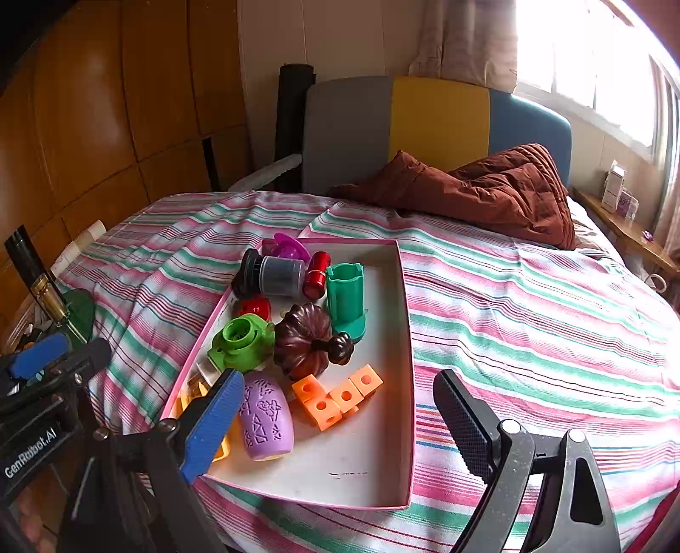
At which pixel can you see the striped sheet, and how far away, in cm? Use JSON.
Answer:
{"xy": [530, 323], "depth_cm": 25.9}

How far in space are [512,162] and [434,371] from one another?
61.7 centimetres

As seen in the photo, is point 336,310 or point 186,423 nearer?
point 186,423

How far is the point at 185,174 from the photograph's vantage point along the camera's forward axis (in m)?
0.962

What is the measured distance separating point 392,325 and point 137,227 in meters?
0.732

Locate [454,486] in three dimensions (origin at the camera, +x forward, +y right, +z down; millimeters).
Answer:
(135, 82, 133)

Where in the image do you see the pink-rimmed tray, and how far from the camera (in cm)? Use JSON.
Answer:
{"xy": [405, 340], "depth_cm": 21.7}

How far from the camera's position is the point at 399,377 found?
21.2cm

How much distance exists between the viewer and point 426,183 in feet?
1.312

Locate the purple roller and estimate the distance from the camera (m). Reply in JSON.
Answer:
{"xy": [266, 419], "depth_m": 0.164}

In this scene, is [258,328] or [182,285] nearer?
[258,328]

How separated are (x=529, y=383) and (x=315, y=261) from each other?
275mm

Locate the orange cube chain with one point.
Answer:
(338,395)

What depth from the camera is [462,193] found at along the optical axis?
0.394 metres

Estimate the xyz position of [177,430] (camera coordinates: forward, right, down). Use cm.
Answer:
(6.4, -5.2, 4.3)

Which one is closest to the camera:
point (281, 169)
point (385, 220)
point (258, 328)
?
point (258, 328)

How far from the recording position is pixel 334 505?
0.129m

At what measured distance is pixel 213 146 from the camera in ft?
3.476

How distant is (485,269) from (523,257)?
95mm

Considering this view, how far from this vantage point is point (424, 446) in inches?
6.45

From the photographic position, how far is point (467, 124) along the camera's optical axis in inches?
27.82
